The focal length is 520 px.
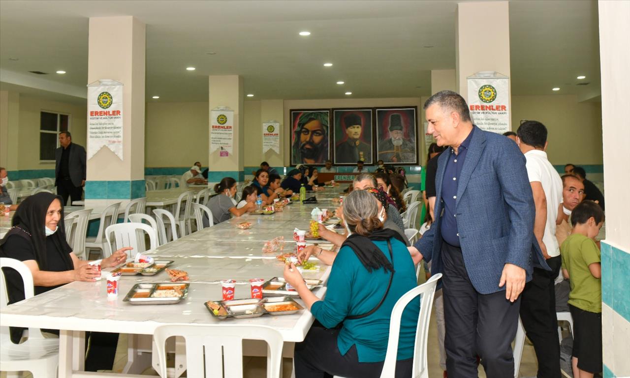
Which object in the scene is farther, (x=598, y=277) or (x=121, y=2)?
(x=121, y=2)

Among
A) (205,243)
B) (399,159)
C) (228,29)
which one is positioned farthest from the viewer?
(399,159)

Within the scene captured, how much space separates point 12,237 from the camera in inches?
101

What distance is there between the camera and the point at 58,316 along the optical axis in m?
1.88

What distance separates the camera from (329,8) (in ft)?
19.6

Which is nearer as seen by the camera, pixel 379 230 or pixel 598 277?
pixel 379 230

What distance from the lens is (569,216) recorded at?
4117 mm

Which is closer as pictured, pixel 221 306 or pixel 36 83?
pixel 221 306

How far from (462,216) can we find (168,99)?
1330cm

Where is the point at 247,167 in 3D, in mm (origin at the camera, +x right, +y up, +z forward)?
(-1916, 618, 14883)

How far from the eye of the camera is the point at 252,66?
940 cm

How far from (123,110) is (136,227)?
128 inches

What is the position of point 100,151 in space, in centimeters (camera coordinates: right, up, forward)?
(-271, 47, 659)

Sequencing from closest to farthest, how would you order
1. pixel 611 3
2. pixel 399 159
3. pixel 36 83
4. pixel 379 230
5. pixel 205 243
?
pixel 611 3 → pixel 379 230 → pixel 205 243 → pixel 36 83 → pixel 399 159

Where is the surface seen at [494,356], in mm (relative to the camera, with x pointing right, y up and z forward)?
(738, -686, 2141)

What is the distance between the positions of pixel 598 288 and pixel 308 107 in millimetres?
12205

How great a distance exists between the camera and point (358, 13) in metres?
6.18

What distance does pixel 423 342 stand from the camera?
6.95 feet

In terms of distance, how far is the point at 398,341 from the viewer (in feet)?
6.71

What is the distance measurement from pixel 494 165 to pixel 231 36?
5825 millimetres

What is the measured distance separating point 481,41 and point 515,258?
178 inches

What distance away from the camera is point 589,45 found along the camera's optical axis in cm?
791

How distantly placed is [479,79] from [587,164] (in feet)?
31.0
